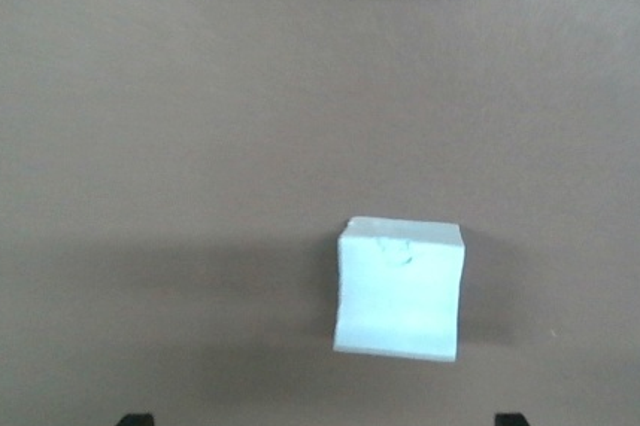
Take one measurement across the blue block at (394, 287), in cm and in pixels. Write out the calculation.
Real size ≈ 5.6 cm
Edge pixels: (340, 283), (459, 293)
Size in pixels = √((459 − 340)² + (293 − 283)²) = 119 px
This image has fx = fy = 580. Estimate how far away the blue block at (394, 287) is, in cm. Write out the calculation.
Depth = focal length × real size ÷ size in pixels = 580 × 5.6 ÷ 119 = 27.3 cm
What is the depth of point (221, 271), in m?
0.355
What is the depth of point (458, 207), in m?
0.332
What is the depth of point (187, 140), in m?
0.341
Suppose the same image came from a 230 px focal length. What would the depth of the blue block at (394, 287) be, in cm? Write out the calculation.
Depth = focal length × real size ÷ size in pixels = 230 × 5.6 ÷ 119 = 10.8 cm
